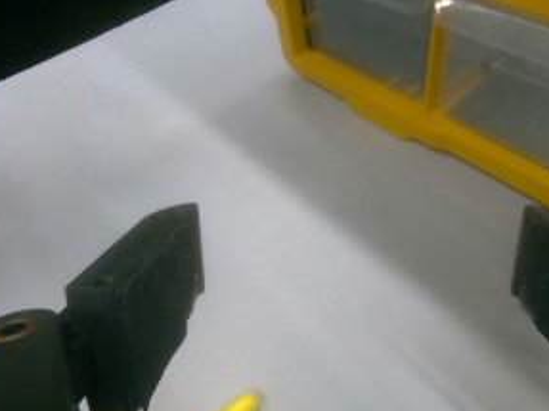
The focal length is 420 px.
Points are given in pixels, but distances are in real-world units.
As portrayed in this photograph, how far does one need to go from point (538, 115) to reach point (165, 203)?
0.763ft

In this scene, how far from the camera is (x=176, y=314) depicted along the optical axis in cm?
8.6

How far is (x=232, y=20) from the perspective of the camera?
1.392 ft

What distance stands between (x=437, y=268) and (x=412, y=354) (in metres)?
0.05

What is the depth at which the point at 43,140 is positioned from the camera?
1.168 ft

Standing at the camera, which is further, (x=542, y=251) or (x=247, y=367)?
(x=247, y=367)

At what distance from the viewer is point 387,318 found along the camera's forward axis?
0.689ft

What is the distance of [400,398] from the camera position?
18.6 centimetres

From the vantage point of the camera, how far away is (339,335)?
21.0cm

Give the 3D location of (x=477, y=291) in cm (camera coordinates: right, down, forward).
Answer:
(10.6, 4.5, 20.8)

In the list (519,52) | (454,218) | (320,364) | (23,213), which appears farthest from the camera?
(23,213)

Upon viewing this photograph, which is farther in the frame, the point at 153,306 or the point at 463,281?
the point at 463,281

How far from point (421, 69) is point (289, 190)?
0.371 ft

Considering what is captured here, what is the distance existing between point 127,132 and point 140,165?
43 millimetres

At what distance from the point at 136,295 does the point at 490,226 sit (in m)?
0.22

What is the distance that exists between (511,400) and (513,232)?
9.1 centimetres

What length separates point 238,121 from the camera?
32.7 centimetres

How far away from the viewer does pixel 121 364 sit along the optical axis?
69 millimetres

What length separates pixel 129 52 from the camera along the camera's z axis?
1.375ft

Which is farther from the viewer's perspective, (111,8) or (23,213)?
(111,8)

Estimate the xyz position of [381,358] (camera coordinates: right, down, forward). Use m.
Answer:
(0.052, 0.074, 0.199)

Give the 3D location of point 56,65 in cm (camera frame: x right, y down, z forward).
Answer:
(-21.1, -13.7, 42.7)

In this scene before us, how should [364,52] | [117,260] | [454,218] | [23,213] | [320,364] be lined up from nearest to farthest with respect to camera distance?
[117,260]
[320,364]
[454,218]
[364,52]
[23,213]
